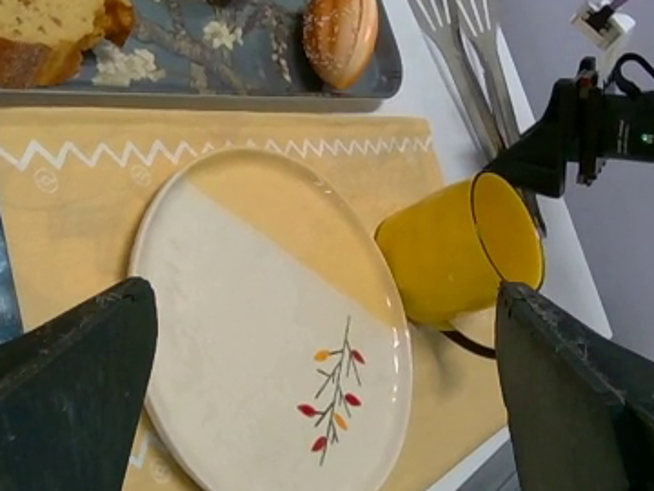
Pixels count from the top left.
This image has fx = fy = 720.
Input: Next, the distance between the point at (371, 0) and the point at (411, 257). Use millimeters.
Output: 175 millimeters or so.
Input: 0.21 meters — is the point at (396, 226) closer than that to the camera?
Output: No
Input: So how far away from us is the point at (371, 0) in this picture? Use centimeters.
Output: About 47.6 centimeters from the camera.
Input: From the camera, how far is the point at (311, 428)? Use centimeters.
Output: 38.6 centimeters.
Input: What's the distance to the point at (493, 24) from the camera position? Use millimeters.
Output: Roughly 727 millimeters.
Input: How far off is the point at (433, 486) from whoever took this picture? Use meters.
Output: I'd say 0.468 meters.
